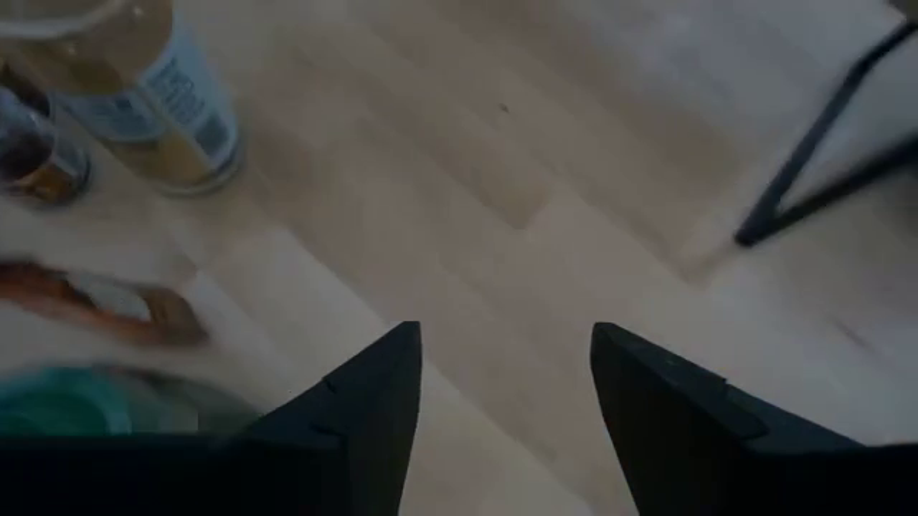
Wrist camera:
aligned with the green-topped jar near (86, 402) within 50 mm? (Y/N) N
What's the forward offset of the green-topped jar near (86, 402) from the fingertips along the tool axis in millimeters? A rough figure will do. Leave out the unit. 6
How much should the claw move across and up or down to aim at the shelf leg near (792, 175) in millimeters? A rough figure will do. right: 200, up: 3
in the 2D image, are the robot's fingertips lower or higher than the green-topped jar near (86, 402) higher
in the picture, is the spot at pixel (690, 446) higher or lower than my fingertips lower
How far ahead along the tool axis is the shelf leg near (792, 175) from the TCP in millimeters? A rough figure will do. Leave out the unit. 199
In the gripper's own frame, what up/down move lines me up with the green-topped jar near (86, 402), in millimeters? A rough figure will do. down: 23
